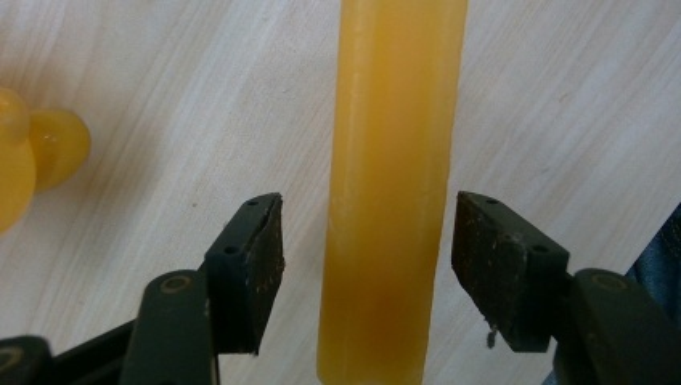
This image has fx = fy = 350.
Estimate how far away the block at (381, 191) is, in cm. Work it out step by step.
Physical size ≈ 2.9 cm
Edge pixels: (330, 188), (445, 195)
Apparent size = √((445 − 330)² + (195 − 188)²) = 115 px
Depth = focal length × physical size ÷ apparent size = 350 × 2.9 ÷ 115 = 8.8 cm
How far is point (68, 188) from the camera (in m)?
0.158
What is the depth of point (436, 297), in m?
0.158
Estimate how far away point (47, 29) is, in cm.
14.9
